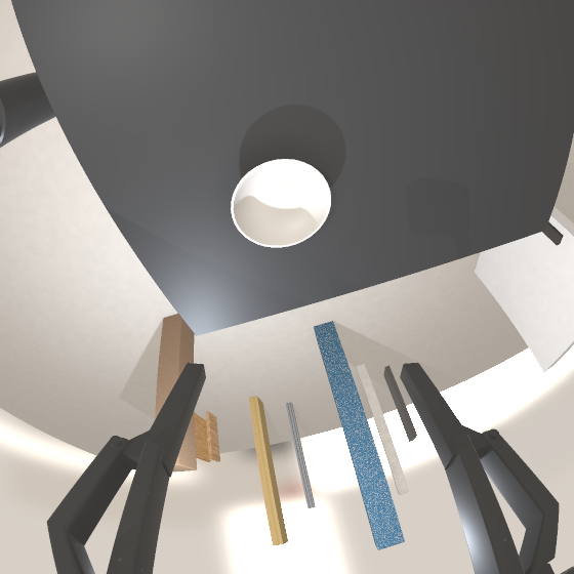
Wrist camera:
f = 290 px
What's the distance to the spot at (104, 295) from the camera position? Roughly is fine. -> Roughly 148 centimeters.
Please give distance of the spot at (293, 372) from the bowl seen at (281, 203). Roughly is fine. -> Roughly 230 centimeters in a straight line.
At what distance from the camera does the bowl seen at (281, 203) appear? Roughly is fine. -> 36 centimeters.
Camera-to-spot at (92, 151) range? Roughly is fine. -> About 25 centimeters.
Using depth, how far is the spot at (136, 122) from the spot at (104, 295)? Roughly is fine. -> About 156 centimeters apart.
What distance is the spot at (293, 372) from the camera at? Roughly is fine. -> It's roughly 249 centimeters from the lens.
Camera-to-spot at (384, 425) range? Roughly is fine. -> 218 centimeters.
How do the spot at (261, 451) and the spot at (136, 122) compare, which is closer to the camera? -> It looks like the spot at (136, 122) is nearer.
